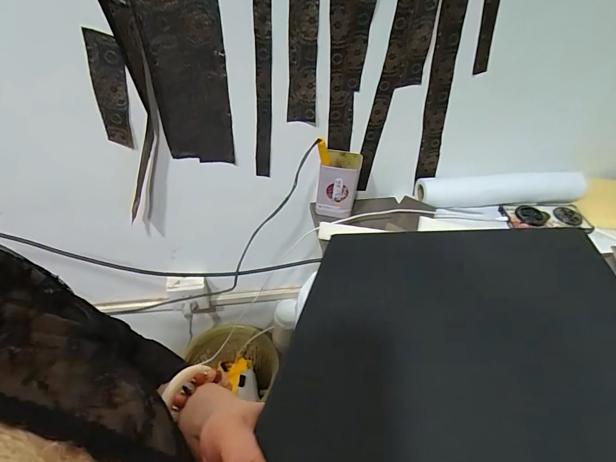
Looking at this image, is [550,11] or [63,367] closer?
[63,367]

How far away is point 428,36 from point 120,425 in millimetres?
614

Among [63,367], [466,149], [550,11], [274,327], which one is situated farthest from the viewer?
[274,327]

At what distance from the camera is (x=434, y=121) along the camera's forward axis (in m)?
0.659

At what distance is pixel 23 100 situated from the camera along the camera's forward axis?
56.1cm

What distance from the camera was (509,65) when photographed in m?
0.614

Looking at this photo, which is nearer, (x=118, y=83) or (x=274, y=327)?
(x=118, y=83)

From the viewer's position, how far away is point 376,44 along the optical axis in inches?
21.47

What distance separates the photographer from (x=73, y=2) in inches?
18.30

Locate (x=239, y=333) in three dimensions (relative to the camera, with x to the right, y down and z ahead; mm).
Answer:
(-198, 298, 1020)

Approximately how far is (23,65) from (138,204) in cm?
26.4

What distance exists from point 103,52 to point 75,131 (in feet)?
0.488

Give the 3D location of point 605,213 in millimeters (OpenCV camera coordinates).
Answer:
(615, -36, 730)

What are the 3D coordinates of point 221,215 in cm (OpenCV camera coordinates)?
(-17.9, -3.2, 72.9)

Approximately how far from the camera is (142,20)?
1.581 feet

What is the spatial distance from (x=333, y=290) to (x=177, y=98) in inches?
16.51

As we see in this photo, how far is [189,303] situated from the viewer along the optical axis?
2.744 feet

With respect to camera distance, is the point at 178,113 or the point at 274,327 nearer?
the point at 178,113

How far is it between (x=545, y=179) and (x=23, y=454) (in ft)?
2.767

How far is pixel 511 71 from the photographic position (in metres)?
0.627

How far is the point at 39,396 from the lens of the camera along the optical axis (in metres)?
0.205

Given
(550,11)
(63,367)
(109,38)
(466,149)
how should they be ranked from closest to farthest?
(63,367) → (109,38) → (550,11) → (466,149)
